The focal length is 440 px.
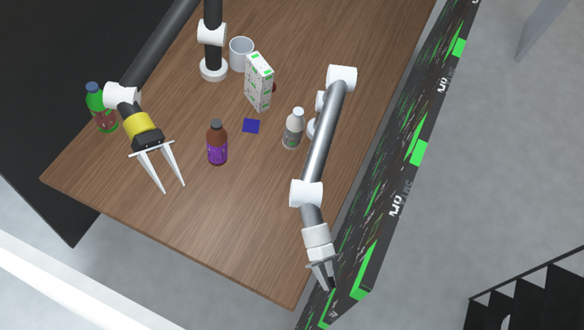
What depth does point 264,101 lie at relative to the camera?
1.350 m

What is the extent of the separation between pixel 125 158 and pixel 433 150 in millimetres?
1731

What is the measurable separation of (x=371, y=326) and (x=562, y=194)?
1.340 m

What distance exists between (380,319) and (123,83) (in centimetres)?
148.1

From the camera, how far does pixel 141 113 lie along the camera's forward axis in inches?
43.63

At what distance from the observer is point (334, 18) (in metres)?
1.642

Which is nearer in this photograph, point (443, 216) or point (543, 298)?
point (543, 298)

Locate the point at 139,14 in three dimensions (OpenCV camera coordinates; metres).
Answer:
(-0.558, -0.548, 1.616)

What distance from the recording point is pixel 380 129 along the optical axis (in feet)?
8.118

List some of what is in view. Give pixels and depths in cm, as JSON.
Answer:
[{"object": "bottle", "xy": [217, 143], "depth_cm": 117.5}, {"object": "tile", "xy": [251, 125], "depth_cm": 136.3}, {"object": "mug", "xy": [240, 47], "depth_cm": 146.5}]

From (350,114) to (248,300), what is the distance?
3.223ft

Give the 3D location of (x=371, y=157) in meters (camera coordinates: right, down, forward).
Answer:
(0.424, -0.039, 2.374)

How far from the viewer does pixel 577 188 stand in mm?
2450

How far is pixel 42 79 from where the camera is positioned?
4.295 ft

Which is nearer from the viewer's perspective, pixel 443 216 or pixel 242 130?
pixel 242 130

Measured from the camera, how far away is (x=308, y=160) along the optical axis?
0.976 m

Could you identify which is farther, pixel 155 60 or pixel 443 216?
pixel 443 216

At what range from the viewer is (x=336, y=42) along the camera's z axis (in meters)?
1.583
